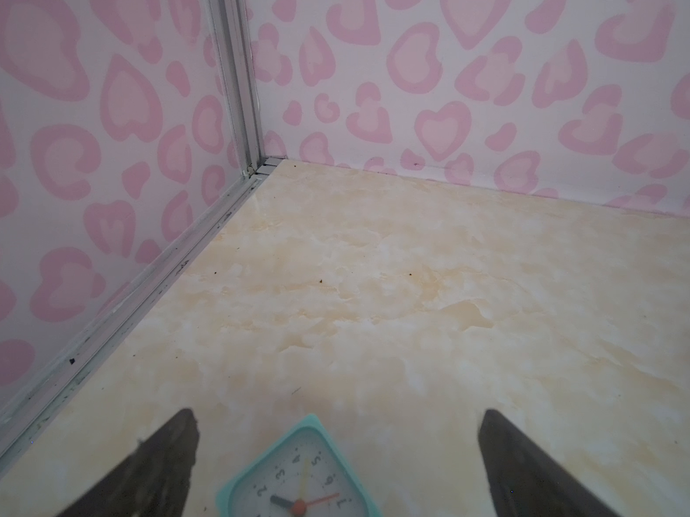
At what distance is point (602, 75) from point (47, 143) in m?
0.556

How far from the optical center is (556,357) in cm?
23.2

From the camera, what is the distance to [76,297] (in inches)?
10.69

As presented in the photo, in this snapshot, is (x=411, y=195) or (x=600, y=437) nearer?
(x=600, y=437)

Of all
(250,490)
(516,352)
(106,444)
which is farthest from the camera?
(516,352)

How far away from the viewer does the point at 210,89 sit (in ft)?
1.291

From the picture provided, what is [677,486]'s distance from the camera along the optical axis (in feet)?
0.575

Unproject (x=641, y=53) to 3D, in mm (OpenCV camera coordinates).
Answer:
(318, -206, 323)

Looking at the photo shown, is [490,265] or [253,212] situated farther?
[253,212]

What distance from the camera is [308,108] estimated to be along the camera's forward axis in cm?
44.3

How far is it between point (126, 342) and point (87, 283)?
10.3 cm

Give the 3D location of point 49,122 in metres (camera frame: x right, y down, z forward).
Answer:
(-0.238, -0.103, 0.229)

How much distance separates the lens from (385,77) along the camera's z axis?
393mm

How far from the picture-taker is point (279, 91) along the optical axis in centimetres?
43.8

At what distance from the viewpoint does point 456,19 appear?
342 millimetres

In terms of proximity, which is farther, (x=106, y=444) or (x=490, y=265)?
(x=490, y=265)

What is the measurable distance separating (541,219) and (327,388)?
32.2 centimetres

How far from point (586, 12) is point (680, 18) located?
8.3 centimetres

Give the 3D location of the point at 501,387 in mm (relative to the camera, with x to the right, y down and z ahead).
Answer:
(111, 86, 213)

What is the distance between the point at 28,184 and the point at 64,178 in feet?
0.086

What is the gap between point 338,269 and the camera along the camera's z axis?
29.2cm

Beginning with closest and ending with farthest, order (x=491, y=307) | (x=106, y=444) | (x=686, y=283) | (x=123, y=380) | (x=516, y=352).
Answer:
(x=106, y=444) < (x=123, y=380) < (x=516, y=352) < (x=491, y=307) < (x=686, y=283)

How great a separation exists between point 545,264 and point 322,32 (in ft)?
1.223
